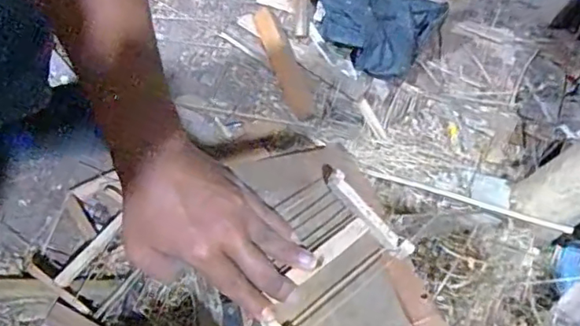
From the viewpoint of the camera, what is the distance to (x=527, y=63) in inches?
41.37

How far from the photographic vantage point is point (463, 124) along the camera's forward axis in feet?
3.023

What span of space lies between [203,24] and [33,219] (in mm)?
433

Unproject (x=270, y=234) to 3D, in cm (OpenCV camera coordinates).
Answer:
(-1.7, 5.8, 46.4)

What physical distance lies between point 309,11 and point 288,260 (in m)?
0.638

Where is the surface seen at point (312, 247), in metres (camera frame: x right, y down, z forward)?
(0.018, 0.073, 0.491)

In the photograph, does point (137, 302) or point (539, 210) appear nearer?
point (137, 302)

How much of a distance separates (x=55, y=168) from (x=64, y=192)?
3.9cm

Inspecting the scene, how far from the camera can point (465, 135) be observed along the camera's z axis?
909mm

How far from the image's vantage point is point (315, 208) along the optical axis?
52.1cm

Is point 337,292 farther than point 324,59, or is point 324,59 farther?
point 324,59

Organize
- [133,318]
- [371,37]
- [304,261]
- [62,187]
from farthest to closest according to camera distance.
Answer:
[371,37], [62,187], [133,318], [304,261]

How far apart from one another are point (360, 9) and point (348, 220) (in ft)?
1.677

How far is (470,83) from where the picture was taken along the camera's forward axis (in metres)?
0.990

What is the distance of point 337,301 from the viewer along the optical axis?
1.568ft

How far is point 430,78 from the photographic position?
98.2 cm

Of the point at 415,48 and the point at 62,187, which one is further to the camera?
the point at 415,48

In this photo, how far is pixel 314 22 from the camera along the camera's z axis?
0.983 metres

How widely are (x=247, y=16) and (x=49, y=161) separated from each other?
0.423 meters

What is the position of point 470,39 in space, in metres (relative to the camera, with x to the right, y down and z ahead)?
(0.333, -0.229, 1.057)

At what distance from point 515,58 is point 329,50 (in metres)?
0.364

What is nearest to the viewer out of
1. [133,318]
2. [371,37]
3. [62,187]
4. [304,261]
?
[304,261]

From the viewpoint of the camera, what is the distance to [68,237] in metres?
0.711
